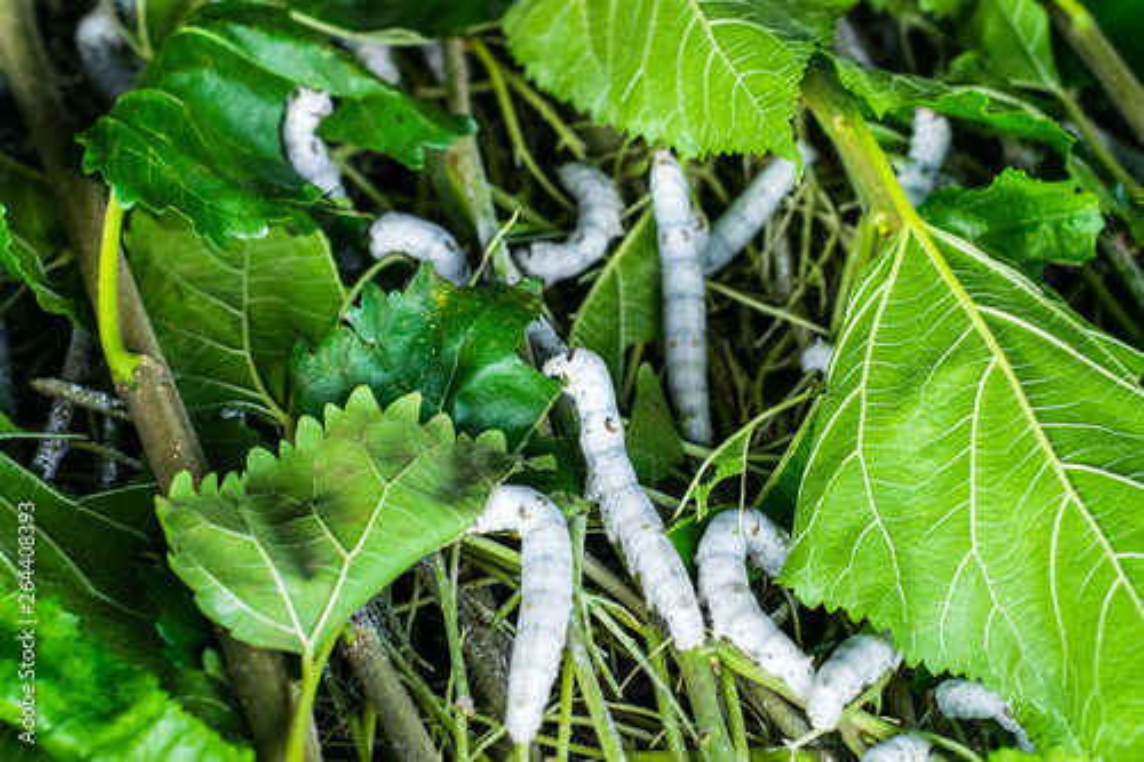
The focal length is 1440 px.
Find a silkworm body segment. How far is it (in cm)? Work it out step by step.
Location: (628, 497)
Opposite edges: (566, 353), (689, 648)
Span in pixels = √((689 - 566)² + (648 - 353)²) = 320 px
Physical span ≈ 6.5 cm
Depth = focal length · physical span / span in pixels = 1440 · 6.5 / 320 = 29.2 cm
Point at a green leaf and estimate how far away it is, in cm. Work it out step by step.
Location: (328, 518)
Opposite edges: (191, 586), (497, 435)
Span in pixels = √((497 - 191)² + (586 - 435)²) = 341 px
Physical span ≈ 6.3 cm
Depth = focal length · physical span / span in pixels = 1440 · 6.3 / 341 = 26.6 cm
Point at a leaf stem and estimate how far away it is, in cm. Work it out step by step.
Location: (110, 298)
Opposite edges: (113, 191), (117, 383)
Span in pixels = √((117 - 113)² + (383 - 191)²) = 192 px
Physical span ≈ 3.9 cm
Depth = focal length · physical span / span in pixels = 1440 · 3.9 / 192 = 29.2 cm
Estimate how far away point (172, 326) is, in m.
0.321
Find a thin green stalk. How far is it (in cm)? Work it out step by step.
Location: (454, 655)
Opposite edges: (440, 554), (467, 758)
Span in pixels = √((467 - 440)² + (758 - 554)²) = 206 px
Physical span ≈ 3.9 cm
Depth = focal length · physical span / span in pixels = 1440 · 3.9 / 206 = 27.3 cm
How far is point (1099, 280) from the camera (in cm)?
35.6
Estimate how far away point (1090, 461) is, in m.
0.272
